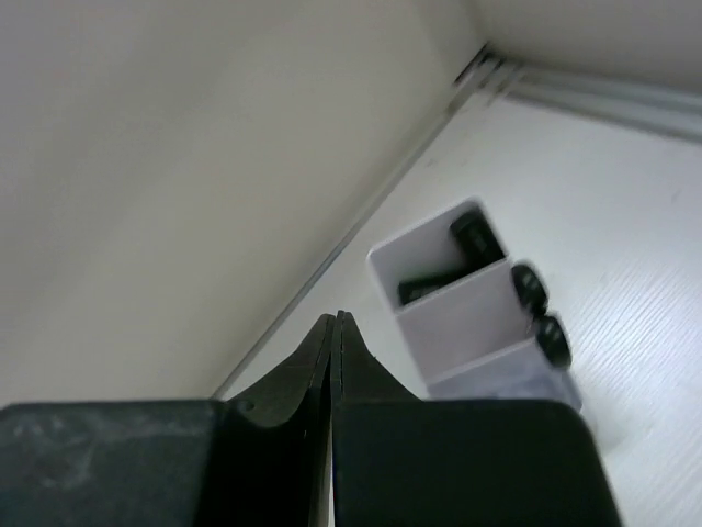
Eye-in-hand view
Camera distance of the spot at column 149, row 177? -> about 405 mm
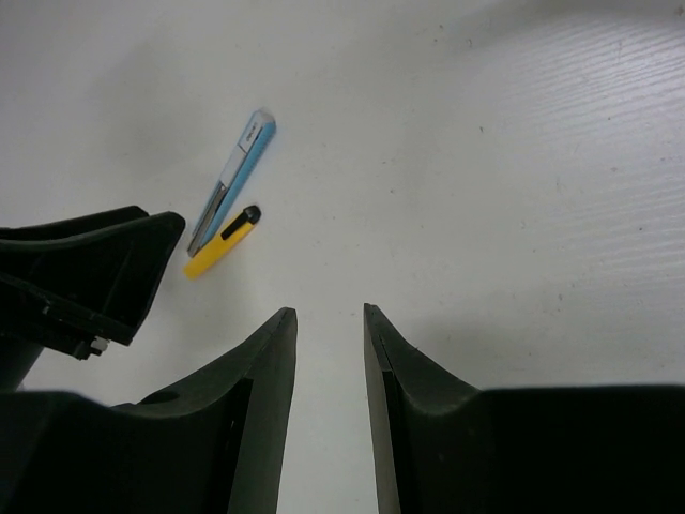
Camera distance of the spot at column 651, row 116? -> about 178 mm
